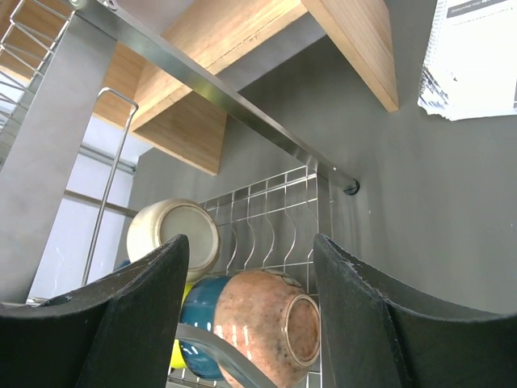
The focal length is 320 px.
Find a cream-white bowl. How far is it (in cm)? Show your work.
Pixel: (167, 218)
Edges: (132, 221), (218, 252)
Span in pixels = sqrt((218 - 132)^2 + (252 - 221)^2) = 91 px
Real span: about 13.8 cm
Distance = focal length * real span / span in pixels = 320 * 13.8 / 91 = 48.5 cm
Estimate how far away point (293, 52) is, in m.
0.644
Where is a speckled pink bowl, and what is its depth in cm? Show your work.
Pixel: (266, 315)
Edges: (228, 283), (315, 358)
Span in pixels = sqrt((315 - 228)^2 + (358 - 283)^2) = 115 px
Real span: about 11.2 cm
Distance = focal length * real span / span in pixels = 320 * 11.2 / 115 = 31.2 cm
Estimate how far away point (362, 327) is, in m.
0.081
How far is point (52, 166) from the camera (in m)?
0.172
